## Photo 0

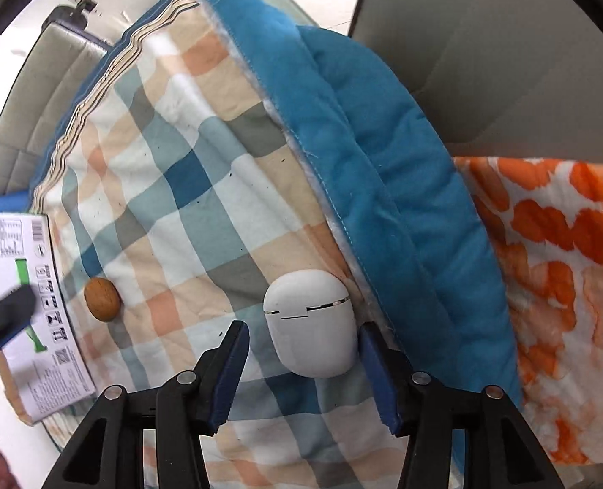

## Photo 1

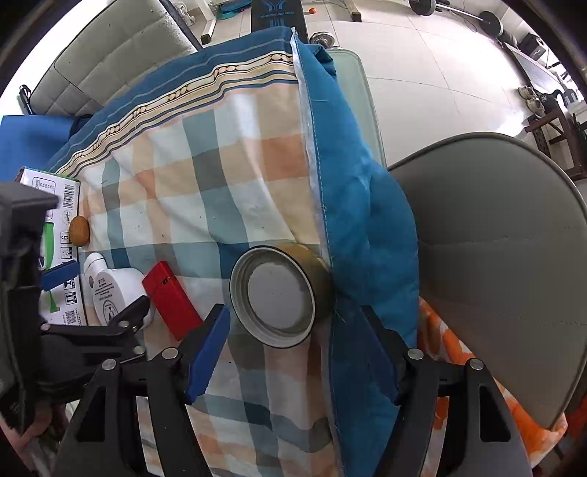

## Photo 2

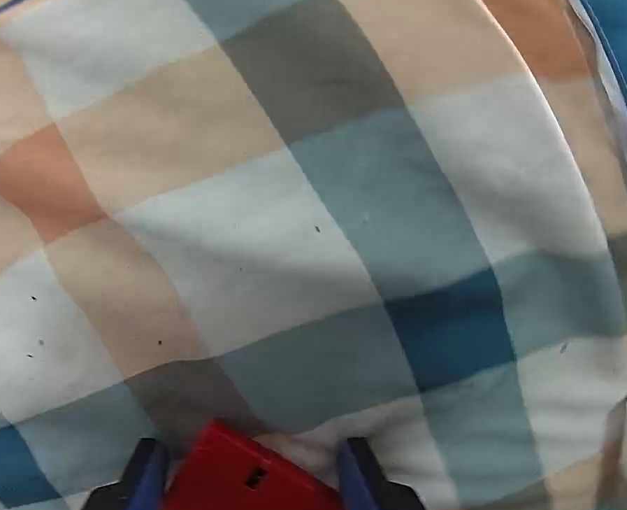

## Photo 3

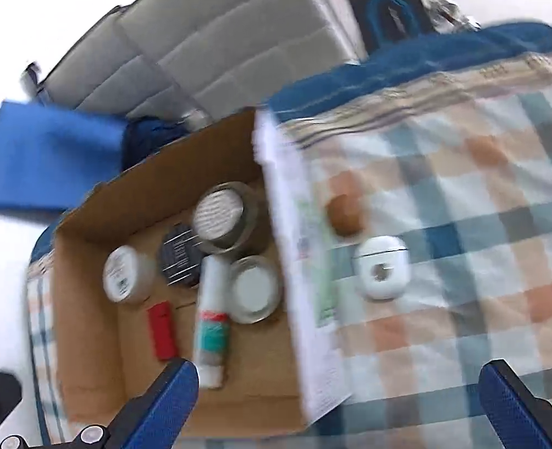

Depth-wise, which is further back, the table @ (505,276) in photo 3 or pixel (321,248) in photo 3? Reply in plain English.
Ranking the table @ (505,276) in photo 3 and pixel (321,248) in photo 3 by depth, the farther comes out as pixel (321,248) in photo 3.
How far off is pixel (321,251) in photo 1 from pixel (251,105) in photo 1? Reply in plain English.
The direct distance between pixel (251,105) in photo 1 and pixel (321,251) in photo 1 works out to 0.121 m.
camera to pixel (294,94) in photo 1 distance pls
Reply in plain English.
The estimated depth of pixel (294,94) in photo 1 from the camera is 0.140 m.
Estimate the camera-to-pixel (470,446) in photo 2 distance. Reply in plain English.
Pixel (470,446) in photo 2 appears at a camera distance of 0.117 m.
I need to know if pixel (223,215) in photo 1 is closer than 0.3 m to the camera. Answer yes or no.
yes
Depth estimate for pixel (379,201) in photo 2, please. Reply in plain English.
The depth of pixel (379,201) in photo 2 is 0.101 m.
